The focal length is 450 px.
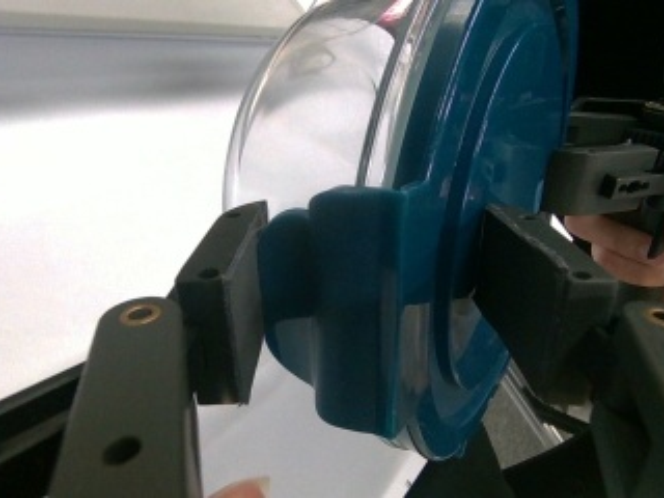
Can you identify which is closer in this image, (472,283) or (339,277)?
(339,277)

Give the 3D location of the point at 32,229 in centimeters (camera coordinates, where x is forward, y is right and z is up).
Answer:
(18.4, -12.1, 0.8)

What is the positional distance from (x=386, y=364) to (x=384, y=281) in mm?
18

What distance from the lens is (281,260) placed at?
0.099 meters

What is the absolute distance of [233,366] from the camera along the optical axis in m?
0.081

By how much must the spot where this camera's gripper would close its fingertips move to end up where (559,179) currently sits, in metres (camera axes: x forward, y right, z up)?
(0.036, 0.062, 0.030)

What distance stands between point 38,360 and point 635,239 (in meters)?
0.262

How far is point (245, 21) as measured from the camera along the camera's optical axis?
1.075 feet

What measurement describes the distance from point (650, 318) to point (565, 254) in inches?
0.73

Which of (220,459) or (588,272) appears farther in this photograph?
(220,459)

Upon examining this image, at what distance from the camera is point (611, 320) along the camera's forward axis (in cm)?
7.7

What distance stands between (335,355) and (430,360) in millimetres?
25

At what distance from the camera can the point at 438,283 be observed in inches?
3.89

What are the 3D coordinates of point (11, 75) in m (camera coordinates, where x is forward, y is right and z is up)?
(0.210, -0.148, 0.080)

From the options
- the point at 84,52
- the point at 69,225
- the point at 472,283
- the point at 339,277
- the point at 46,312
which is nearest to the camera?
the point at 339,277

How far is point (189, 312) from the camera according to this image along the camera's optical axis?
0.079m

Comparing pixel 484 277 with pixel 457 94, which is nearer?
pixel 457 94

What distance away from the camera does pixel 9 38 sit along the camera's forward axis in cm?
21.8

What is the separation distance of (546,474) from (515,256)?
1.255ft

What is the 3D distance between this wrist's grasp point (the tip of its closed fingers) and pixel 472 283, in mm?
22

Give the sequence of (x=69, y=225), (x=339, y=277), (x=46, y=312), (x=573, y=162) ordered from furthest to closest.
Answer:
1. (x=69, y=225)
2. (x=46, y=312)
3. (x=573, y=162)
4. (x=339, y=277)

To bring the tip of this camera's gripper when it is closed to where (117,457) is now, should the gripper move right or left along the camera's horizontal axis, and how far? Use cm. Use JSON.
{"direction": "left", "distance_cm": 3.8}

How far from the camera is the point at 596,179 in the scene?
14.6cm

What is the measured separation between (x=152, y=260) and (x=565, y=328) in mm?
181

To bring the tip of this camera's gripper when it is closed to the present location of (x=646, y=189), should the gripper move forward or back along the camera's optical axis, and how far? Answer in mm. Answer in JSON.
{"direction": "forward", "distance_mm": 42}

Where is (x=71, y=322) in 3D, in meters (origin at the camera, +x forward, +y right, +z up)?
(0.176, -0.101, -0.029)

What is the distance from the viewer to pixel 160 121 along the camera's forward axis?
0.826 feet
